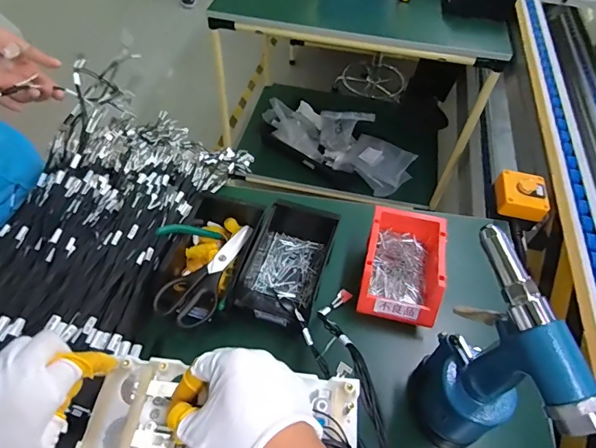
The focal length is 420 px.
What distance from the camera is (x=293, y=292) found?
61.5cm

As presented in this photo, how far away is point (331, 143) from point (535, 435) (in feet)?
4.47

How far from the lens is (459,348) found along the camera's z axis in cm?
45.4

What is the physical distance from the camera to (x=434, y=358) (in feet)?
1.66

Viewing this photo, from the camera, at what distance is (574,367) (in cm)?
31.3

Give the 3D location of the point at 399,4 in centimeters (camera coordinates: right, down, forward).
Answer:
(31.9, -69.0, 131.1)

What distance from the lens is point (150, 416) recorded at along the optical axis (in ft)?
1.23

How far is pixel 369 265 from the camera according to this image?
0.58 meters

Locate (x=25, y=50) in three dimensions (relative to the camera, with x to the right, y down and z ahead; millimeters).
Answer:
(-328, -208, 501)

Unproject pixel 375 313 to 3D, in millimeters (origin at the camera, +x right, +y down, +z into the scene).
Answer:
(108, 125, 580)

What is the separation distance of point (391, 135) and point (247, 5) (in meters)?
1.21

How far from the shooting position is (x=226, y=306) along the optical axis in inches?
21.49

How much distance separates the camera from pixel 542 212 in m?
0.71

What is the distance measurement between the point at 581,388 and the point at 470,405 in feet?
0.48

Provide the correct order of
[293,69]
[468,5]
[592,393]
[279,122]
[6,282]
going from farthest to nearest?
[293,69] > [279,122] > [468,5] > [6,282] > [592,393]

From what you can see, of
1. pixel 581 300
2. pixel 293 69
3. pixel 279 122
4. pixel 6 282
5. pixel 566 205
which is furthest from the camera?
pixel 293 69

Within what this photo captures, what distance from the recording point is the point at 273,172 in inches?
70.37

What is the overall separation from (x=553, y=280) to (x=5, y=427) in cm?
74.0

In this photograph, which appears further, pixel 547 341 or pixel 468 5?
pixel 468 5

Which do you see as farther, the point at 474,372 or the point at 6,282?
the point at 6,282

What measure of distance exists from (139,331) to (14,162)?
375mm

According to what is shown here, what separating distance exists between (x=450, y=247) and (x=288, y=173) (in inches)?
41.19

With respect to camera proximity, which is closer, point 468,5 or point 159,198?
point 159,198
